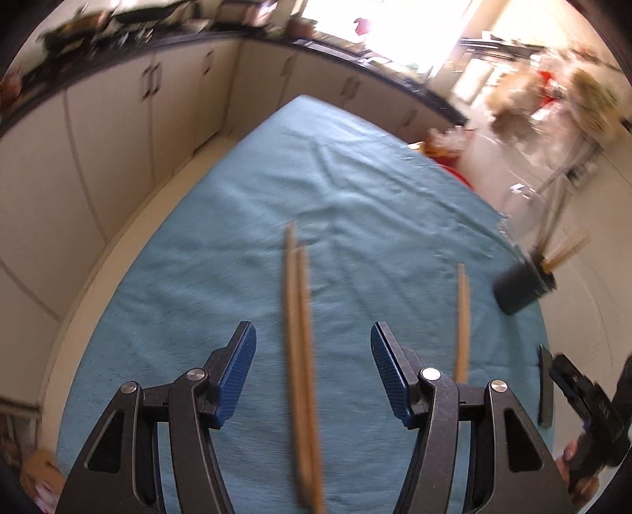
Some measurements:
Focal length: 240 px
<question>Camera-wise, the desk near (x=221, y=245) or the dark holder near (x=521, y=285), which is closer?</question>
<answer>the desk</answer>
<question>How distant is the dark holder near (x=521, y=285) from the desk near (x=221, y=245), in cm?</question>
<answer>about 40.6 centimeters</answer>
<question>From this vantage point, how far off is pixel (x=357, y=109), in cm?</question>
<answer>about 122.1 centimeters</answer>
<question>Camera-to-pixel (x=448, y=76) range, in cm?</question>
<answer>about 118.7 centimeters</answer>
